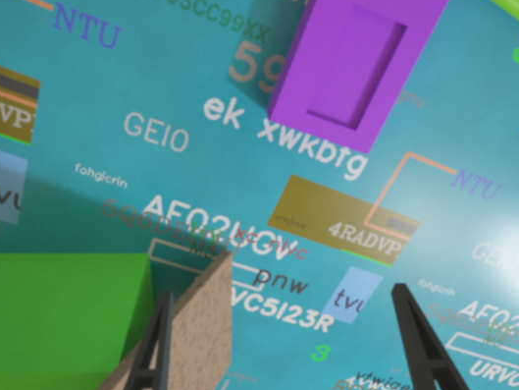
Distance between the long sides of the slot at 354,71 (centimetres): 2.7
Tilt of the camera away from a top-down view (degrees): 27
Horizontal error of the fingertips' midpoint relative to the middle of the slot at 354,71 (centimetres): 5.6
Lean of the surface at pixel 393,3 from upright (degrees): 90
